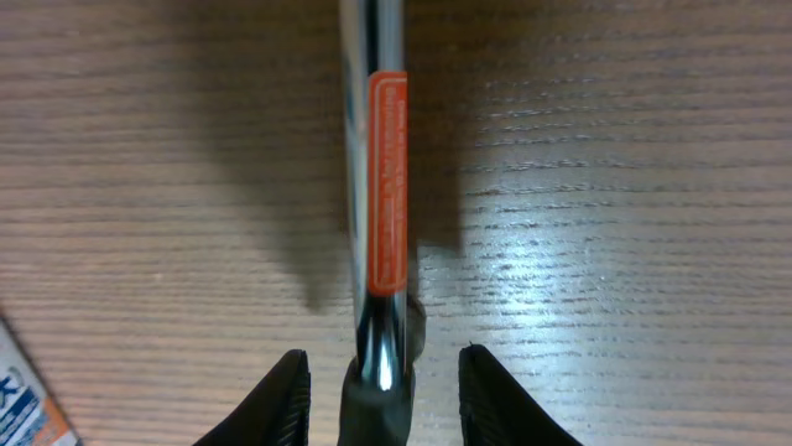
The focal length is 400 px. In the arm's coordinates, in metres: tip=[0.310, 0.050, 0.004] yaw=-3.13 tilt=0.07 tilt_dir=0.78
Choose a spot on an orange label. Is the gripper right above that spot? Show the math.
Orange label: at (389, 81)
Where the gripper would land: (394, 366)
Offset right in the image ≈ 0.000 m
Offset up in the image ≈ 0.066 m
Image right, in the arm's axes = (cos(yaw), sin(yaw)) = (cos(-3.13), sin(-3.13)) = (-1.000, -0.012)
Image up, in the arm's axes = (-sin(yaw), cos(yaw)) = (0.012, -1.000)
Move = offset right * image right + offset up * image up = 0.000 * (-1.000, -0.012) + 0.066 * (0.012, -1.000) = (0.001, -0.066) m
Target = tip + move = (0.310, 0.050) + (0.001, -0.066) = (0.311, -0.016) m
Distance to move = sqrt(0.001^2 + (-0.066)^2) = 0.066 m
Lined up (within 0.02 m)? 0.066 >= 0.02, so no
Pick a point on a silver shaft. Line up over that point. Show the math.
Silver shaft: at (373, 17)
Where the gripper would land: (394, 366)
Offset right in the image ≈ -0.003 m
Offset up in the image ≈ 0.074 m
Image right, in the arm's axes = (cos(yaw), sin(yaw)) = (cos(-3.13), sin(-3.13)) = (-1.000, -0.012)
Image up, in the arm's axes = (-sin(yaw), cos(yaw)) = (0.012, -1.000)
Move = offset right * image right + offset up * image up = -0.003 * (-1.000, -0.012) + 0.074 * (0.012, -1.000) = (0.004, -0.074) m
Target = tip + move = (0.310, 0.050) + (0.004, -0.074) = (0.314, -0.024) m
Distance to move = sqrt(0.004^2 + (-0.074)^2) = 0.074 m
Lined up already (within 0.02 m)? 0.074 >= 0.02, so no
